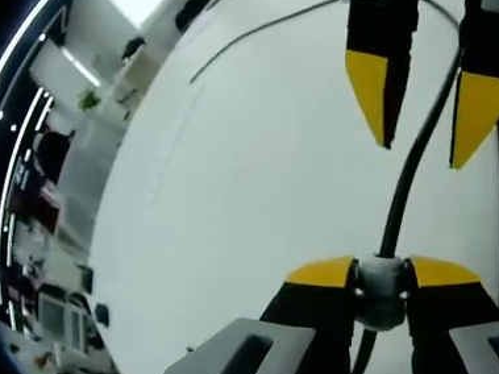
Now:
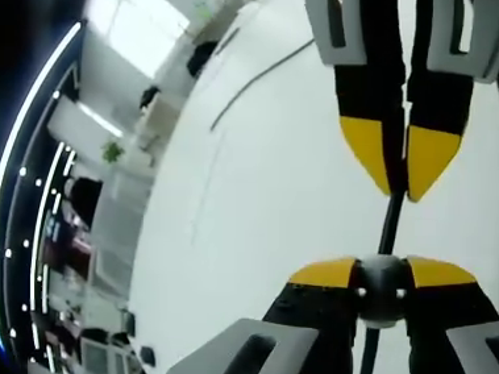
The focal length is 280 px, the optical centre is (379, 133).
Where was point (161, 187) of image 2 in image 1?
[131, 140]
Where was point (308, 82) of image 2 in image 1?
[295, 46]
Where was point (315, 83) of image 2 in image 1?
[302, 48]
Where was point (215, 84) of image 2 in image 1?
[200, 39]
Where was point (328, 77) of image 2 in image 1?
[318, 42]
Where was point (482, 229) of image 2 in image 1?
[458, 212]
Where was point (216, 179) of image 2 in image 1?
[188, 133]
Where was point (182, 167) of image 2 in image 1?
[155, 119]
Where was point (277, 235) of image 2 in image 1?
[243, 195]
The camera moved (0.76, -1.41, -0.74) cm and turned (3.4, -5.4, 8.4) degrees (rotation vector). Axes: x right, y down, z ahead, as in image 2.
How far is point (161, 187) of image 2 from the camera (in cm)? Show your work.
Match in image 1: (131, 140)
Lens distortion: too large to triangulate
Depth by eye ≈ 71.3 cm
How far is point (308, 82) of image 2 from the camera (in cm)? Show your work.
Match in image 1: (295, 46)
Lens distortion: too large to triangulate
Depth by eye ≈ 45.6 cm
